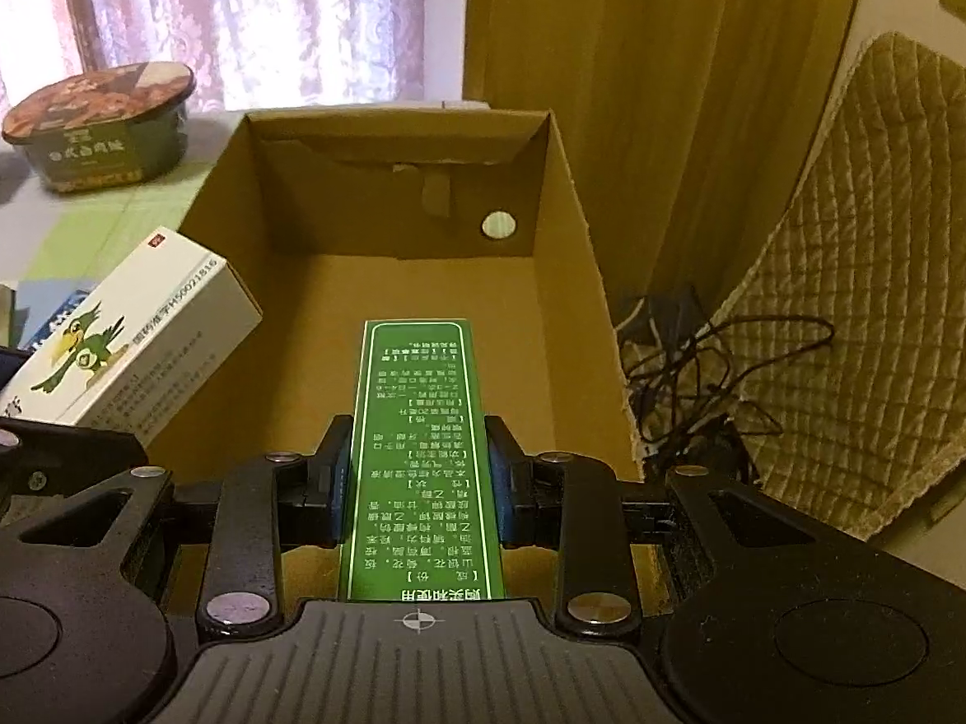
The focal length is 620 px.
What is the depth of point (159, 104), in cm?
50.8
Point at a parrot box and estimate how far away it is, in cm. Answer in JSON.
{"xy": [132, 346], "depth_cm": 15.1}
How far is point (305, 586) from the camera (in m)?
0.271
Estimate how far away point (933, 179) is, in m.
0.438
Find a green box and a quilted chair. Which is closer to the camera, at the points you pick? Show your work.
Green box: at (419, 439), depth ≈ 12.1 cm
Quilted chair: at (913, 274), depth ≈ 46.5 cm
Comparison: 12.1 < 46.5
Closer to the camera: green box
